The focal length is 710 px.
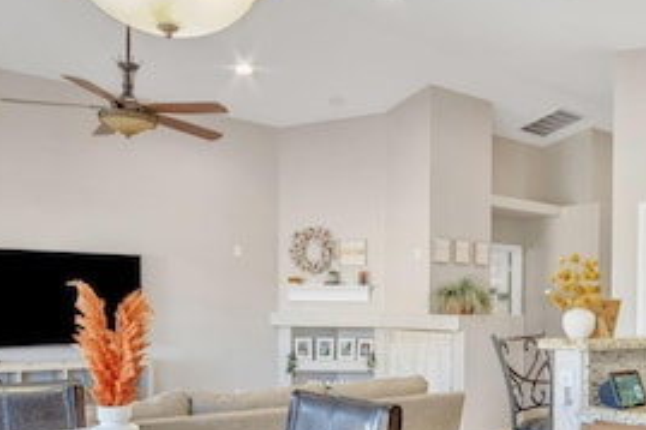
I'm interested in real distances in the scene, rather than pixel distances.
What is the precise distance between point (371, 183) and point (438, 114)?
3.43ft

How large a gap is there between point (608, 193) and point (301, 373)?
4296 millimetres

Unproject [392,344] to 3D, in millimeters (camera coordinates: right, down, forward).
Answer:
(733, 1334, 7144)

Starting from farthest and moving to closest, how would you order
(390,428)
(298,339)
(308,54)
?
(298,339), (308,54), (390,428)

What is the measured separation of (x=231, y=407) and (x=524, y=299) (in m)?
5.83

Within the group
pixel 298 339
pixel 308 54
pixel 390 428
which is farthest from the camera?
pixel 298 339

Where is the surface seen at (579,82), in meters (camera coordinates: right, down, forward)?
(2.32, -1.18, 6.29)

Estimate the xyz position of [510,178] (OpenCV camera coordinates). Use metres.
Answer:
(2.27, -0.42, 8.37)

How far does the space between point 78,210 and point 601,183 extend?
18.7 feet

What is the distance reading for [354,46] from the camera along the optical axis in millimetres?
6434

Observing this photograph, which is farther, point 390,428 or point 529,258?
point 529,258

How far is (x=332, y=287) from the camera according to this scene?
765cm

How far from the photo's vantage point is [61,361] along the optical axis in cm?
667

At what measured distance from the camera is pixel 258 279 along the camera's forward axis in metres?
7.93

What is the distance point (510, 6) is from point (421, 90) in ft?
7.75

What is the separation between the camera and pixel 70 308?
268 inches

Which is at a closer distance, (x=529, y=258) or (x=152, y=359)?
(x=152, y=359)

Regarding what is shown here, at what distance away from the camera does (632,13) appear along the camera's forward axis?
4.46 metres

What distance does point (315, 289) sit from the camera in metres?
7.75

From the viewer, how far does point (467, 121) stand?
23.9ft

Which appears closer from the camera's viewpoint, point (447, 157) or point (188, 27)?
point (188, 27)

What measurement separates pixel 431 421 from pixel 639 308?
215 centimetres

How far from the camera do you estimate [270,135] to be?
823cm
